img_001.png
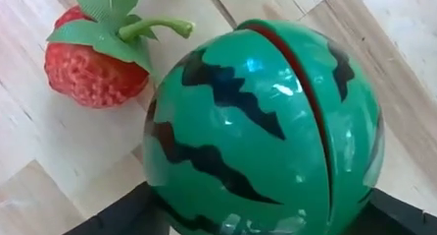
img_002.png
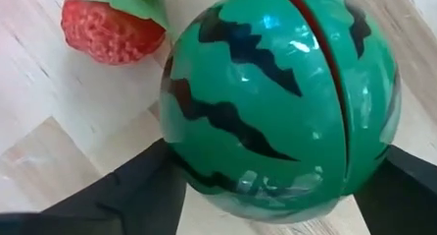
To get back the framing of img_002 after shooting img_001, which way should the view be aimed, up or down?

down

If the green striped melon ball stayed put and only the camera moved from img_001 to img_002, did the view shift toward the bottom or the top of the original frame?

the bottom

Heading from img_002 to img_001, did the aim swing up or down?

up

